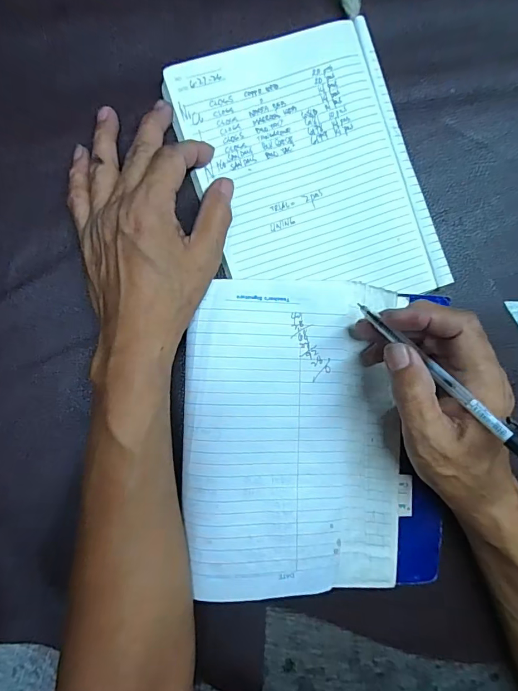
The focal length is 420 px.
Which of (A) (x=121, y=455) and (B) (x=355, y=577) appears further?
(B) (x=355, y=577)

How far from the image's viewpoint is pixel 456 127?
31.5 cm

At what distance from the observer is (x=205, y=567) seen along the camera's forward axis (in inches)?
10.82

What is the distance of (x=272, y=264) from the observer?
298 millimetres

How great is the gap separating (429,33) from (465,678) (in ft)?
1.61

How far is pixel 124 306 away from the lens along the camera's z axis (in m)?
0.24

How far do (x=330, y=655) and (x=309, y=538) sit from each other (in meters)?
0.10

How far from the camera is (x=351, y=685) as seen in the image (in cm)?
31.3

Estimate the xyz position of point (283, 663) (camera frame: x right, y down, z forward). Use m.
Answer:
(0.018, 0.235, 0.310)

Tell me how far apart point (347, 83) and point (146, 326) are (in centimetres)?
21.9

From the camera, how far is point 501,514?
258 mm

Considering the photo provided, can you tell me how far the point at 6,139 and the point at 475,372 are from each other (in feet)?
1.07

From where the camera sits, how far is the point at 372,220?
0.30 meters

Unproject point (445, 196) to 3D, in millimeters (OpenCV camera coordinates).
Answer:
(139, -111, 314)

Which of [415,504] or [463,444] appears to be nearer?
[463,444]

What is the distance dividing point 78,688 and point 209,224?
0.907 feet

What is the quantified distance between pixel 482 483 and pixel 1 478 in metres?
0.31

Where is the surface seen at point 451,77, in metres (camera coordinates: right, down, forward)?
(0.144, -0.200, 0.315)

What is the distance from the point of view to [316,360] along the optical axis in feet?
0.96

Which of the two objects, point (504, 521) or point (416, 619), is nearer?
point (504, 521)

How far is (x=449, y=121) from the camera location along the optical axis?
1.030 feet

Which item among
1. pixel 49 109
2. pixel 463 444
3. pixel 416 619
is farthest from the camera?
pixel 416 619

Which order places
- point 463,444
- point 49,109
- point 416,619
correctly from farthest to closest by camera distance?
1. point 416,619
2. point 49,109
3. point 463,444
